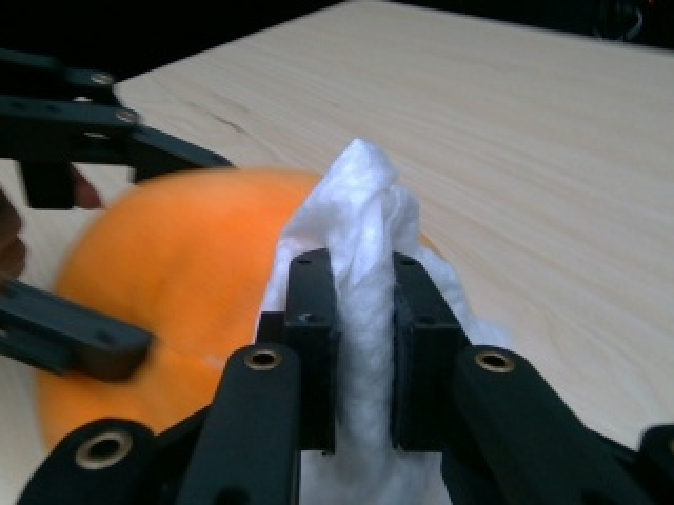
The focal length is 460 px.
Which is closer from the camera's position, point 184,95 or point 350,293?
point 350,293

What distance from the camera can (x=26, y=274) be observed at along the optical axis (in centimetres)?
25.8

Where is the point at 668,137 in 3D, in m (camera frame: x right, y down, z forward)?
(0.223, -0.078, 0.323)

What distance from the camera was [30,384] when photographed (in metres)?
0.201

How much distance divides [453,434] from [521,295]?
16.9 centimetres

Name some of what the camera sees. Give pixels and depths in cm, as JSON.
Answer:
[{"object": "white wet wipe", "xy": [361, 226], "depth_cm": 9.3}]

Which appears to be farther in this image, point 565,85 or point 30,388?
point 565,85

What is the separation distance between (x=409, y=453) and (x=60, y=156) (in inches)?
5.80

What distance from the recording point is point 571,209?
0.272 metres

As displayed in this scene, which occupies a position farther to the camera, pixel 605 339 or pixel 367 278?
pixel 605 339

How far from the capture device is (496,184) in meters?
0.295

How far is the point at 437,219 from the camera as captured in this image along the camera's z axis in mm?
272

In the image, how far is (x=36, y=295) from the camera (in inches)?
4.39

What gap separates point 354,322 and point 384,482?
29 mm

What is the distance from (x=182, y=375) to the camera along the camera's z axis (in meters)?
0.093

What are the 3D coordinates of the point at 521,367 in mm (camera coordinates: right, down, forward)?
(26, 16, 67)

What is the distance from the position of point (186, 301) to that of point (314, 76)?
0.387 meters

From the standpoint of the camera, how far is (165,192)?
0.428ft
